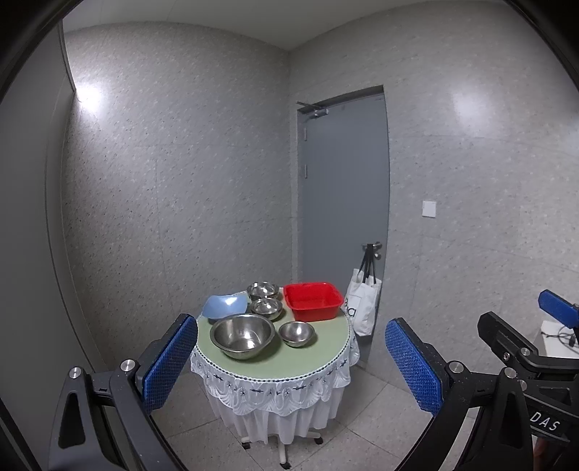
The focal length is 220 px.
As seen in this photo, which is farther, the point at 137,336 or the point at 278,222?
the point at 278,222

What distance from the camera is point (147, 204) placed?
1208 mm

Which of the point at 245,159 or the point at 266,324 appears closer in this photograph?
the point at 266,324

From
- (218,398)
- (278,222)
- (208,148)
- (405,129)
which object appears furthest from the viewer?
(278,222)

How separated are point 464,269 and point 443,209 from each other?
1.154 feet

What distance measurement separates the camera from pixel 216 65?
122.9 centimetres

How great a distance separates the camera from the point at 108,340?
3.667 feet

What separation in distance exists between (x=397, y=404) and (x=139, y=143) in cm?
249.4

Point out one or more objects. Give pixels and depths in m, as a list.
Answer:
- round table (325, 348): 0.683 m

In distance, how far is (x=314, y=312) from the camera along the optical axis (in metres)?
0.812

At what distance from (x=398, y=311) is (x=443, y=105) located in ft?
4.311

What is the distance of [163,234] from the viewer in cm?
131.5

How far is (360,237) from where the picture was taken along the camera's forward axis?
1.551 meters

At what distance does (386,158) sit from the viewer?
1270mm

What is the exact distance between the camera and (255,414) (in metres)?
0.583

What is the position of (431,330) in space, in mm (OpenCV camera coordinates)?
(897, 505, 1145)

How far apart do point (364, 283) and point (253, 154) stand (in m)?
1.257

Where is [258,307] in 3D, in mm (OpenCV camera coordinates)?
(-121, 226, 860)
